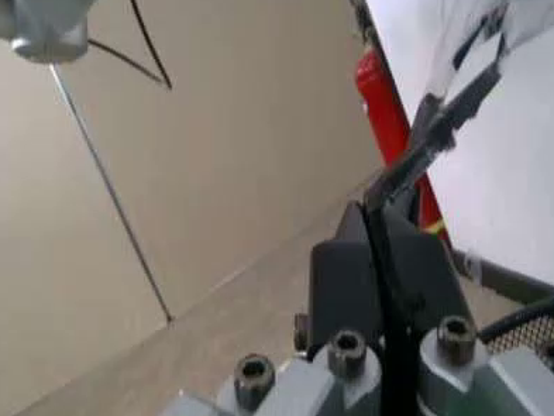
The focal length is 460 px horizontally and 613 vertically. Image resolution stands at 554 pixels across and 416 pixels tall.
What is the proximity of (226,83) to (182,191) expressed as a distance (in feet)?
1.362

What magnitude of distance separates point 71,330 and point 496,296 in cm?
206.8

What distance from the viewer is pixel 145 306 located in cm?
224.1

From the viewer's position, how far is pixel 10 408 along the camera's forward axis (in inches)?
95.32

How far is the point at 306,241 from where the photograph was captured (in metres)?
1.982

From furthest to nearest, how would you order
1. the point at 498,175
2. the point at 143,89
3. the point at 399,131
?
the point at 143,89 → the point at 399,131 → the point at 498,175

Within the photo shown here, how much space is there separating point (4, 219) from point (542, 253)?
2.266 m

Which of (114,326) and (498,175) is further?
(114,326)

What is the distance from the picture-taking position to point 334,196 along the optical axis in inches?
83.99

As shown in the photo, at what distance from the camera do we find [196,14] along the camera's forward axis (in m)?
1.982

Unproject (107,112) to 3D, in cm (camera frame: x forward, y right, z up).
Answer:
(205.0, -72.9, 31.2)

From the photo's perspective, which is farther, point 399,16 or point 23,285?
point 23,285

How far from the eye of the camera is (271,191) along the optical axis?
2.117m

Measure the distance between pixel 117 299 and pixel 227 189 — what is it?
0.680 metres

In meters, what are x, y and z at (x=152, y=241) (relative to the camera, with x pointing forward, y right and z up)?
(2.154, -0.566, -0.118)

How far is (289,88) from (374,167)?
48.4 centimetres

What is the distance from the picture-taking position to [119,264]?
7.242 ft

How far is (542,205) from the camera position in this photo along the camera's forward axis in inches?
24.76

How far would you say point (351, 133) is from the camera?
2078 mm

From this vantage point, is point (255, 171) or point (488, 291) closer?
point (488, 291)

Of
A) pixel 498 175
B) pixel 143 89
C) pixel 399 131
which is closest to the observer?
pixel 498 175

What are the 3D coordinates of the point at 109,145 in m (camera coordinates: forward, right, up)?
(2.077, -0.733, 0.204)

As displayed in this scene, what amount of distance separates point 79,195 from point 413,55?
1757mm
